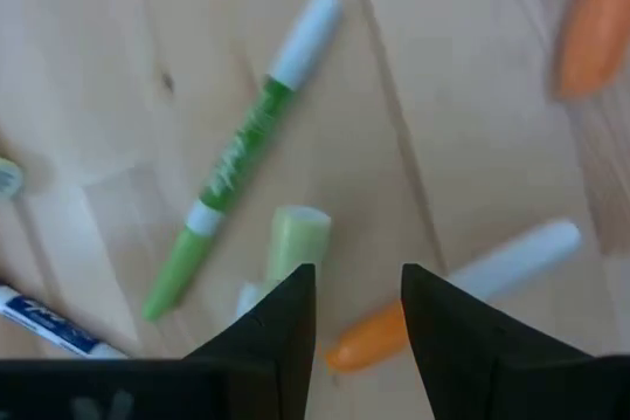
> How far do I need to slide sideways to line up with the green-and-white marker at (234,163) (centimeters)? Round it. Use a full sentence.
I need to move sideways to line up with the green-and-white marker at (234,163), and the move is 4 centimeters to the left.
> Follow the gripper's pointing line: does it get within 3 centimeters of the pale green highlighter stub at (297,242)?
yes
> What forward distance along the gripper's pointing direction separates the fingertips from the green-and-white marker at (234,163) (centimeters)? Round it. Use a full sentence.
Projected onto the approach axis, the distance from the fingertips to the green-and-white marker at (234,163) comes to 3 centimeters.
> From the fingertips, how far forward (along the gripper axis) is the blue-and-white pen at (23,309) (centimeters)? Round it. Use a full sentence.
Ignoring sideways offset, the blue-and-white pen at (23,309) is ahead of the fingertips along the approach axis by 5 centimeters.
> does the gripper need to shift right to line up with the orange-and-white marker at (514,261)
yes
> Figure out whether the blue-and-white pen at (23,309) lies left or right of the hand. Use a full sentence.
The side of the gripper that the blue-and-white pen at (23,309) is on is the left.
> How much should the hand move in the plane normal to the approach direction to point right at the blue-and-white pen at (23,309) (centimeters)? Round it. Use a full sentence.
To center the blue-and-white pen at (23,309) on the tool axis, the gripper moves 15 centimeters to the left and 5 centimeters down.
